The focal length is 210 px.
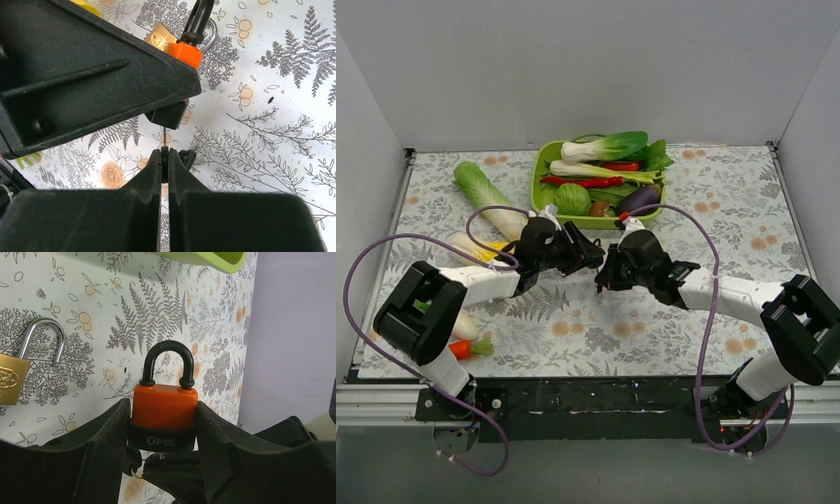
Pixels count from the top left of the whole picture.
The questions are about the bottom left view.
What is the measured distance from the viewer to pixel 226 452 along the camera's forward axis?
0.069 meters

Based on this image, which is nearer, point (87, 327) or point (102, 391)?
point (87, 327)

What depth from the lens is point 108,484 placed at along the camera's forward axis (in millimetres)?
88

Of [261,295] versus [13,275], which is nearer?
[13,275]

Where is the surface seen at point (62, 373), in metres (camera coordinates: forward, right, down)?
(0.168, -0.083, -0.005)

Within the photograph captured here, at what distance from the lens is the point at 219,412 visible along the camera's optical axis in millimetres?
514

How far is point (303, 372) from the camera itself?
58.5 centimetres

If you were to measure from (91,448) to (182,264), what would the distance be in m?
0.282

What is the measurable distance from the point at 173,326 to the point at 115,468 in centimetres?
22.3

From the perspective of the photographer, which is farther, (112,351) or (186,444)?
(112,351)

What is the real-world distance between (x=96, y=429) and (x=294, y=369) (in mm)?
653

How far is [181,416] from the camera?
0.428 feet

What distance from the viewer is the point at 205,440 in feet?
0.336

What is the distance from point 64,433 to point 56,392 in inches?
1.51

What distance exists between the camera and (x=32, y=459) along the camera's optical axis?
0.042 metres

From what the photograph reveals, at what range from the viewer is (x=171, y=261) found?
0.258 meters

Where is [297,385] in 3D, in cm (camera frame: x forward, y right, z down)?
(60.1, 39.3, 1.5)
